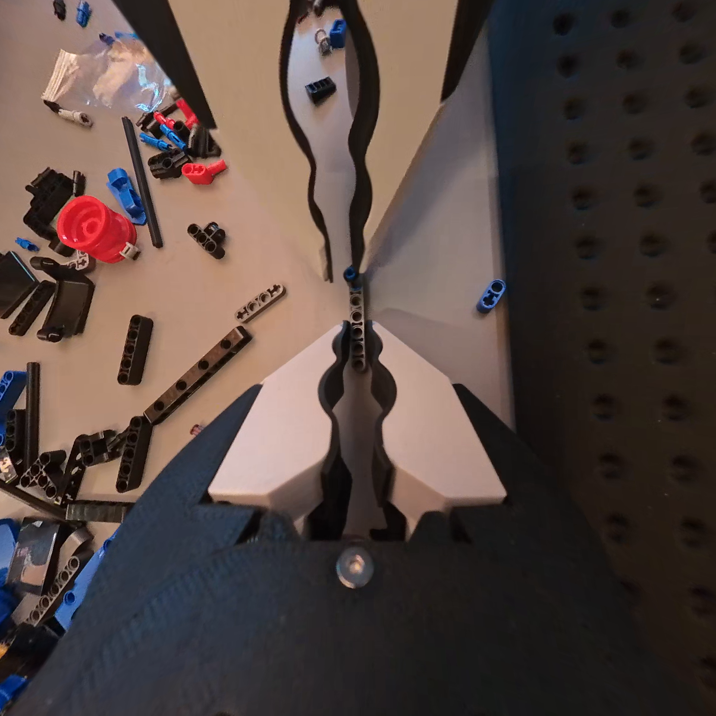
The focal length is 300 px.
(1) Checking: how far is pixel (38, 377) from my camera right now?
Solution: 17.9 cm or so.
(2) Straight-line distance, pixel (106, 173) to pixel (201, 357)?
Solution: Around 14.2 cm, point to point.
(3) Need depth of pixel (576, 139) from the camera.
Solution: Its depth is about 13.1 cm.
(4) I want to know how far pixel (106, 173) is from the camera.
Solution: Its depth is about 19.3 cm.
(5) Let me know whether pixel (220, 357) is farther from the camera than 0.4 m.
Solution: no
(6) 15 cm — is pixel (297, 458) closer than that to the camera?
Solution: yes
